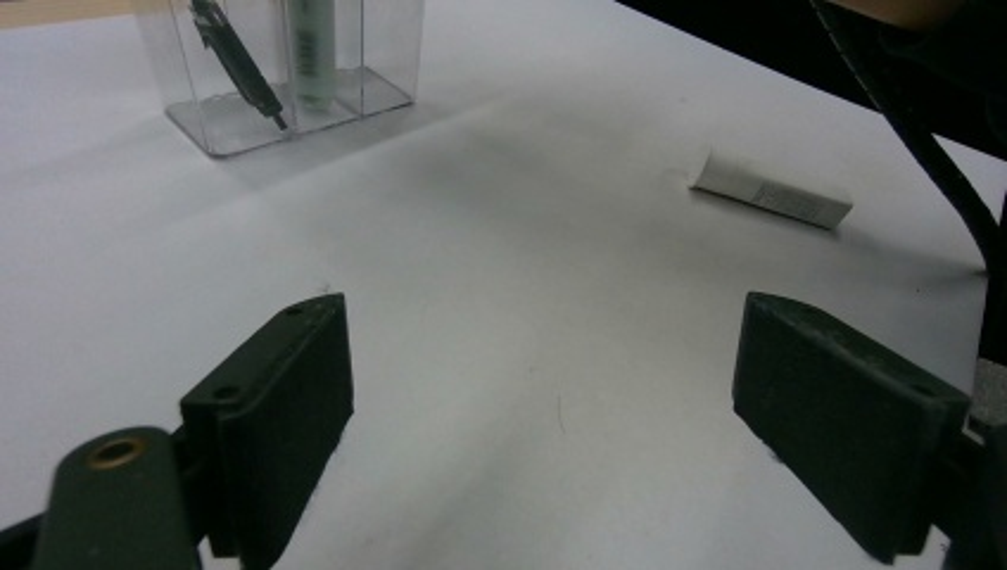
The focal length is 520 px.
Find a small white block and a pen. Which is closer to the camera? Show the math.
Small white block: at (773, 188), depth ≈ 29.3 cm
Pen: at (236, 55), depth ≈ 22.1 cm
Depths: 22.1 < 29.3
Closer: pen
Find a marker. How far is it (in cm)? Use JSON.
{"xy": [312, 55], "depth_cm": 24.7}
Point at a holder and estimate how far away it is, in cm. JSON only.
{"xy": [378, 60], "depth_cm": 27.7}
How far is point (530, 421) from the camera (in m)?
0.178
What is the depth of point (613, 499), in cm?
16.4
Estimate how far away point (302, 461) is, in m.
0.077
